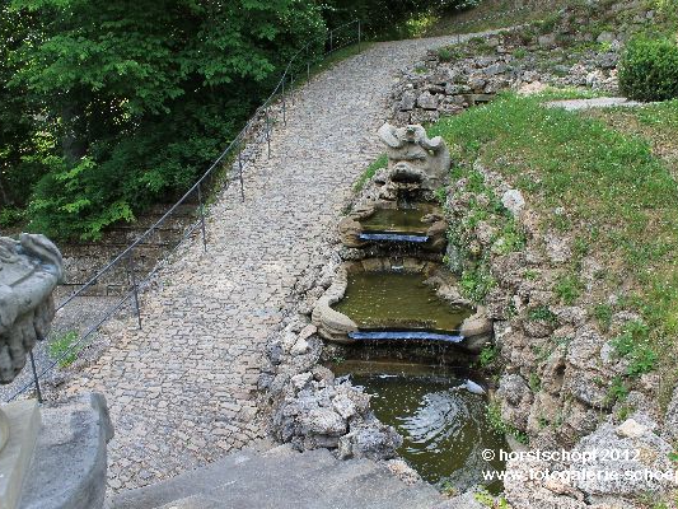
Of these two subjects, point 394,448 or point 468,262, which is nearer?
point 394,448

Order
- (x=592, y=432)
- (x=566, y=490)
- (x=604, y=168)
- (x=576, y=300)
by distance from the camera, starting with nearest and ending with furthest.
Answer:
(x=566, y=490), (x=592, y=432), (x=576, y=300), (x=604, y=168)

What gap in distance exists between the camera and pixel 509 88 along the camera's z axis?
18853 mm

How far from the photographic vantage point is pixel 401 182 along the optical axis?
1259 centimetres

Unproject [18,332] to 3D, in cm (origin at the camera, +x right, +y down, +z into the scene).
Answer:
(-194, 47, 415)

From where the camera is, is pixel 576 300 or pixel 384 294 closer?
pixel 576 300

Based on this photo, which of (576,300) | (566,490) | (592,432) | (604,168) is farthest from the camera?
(604,168)

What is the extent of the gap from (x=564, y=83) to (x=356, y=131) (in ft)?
19.5

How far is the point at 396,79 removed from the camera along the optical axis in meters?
20.0

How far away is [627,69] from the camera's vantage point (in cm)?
1381

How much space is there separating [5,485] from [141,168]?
48.0ft

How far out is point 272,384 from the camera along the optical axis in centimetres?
854

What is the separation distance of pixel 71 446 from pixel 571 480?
3550 mm

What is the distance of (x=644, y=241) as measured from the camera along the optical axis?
7999 mm

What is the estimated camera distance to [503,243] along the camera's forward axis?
9622 millimetres

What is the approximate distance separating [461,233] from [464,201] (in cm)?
77

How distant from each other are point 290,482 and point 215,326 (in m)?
4.50

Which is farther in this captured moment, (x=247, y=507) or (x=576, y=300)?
(x=576, y=300)

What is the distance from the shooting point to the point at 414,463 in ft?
23.9

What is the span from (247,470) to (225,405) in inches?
78.9

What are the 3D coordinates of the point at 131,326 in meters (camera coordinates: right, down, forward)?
(-3.14, 1.09, 10.40)

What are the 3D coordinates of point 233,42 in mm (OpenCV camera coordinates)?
(-2550, -5115, 16559)

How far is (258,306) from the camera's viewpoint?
35.0ft
